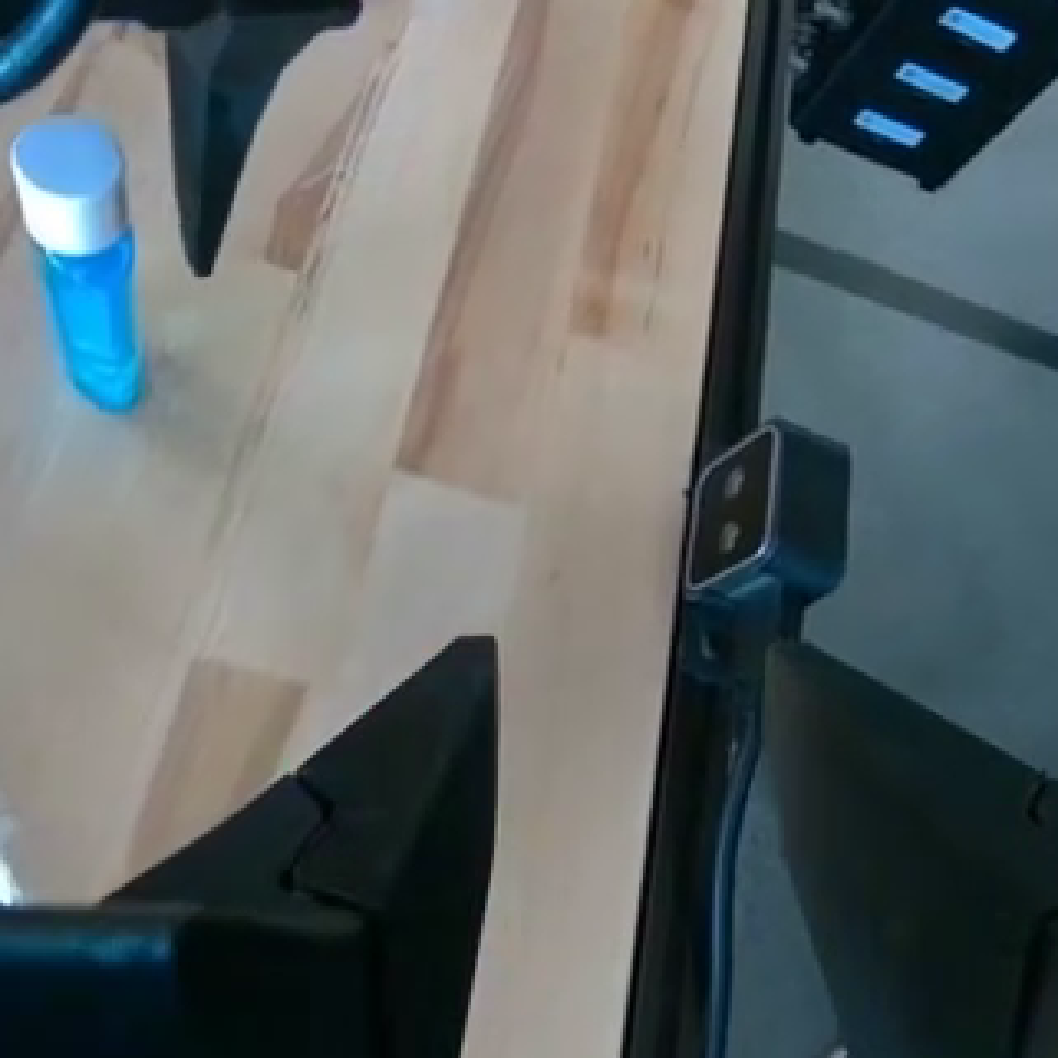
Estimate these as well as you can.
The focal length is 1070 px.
The real-world width of the small blue bottle seen at (64, 156) is close to 21 millimetres.
The distance between the lens and the small blue bottle seen at (64, 156) is 223 millimetres.
